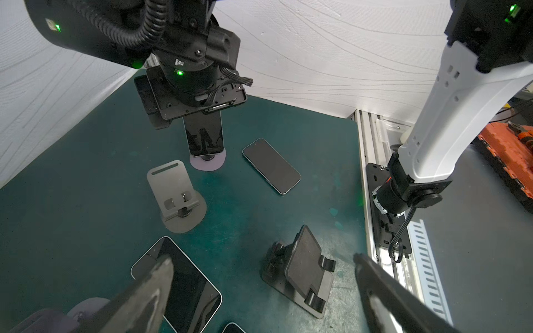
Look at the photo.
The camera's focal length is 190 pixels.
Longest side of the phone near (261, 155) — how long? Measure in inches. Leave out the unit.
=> 5.8
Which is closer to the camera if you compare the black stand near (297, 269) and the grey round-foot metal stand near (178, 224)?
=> black stand
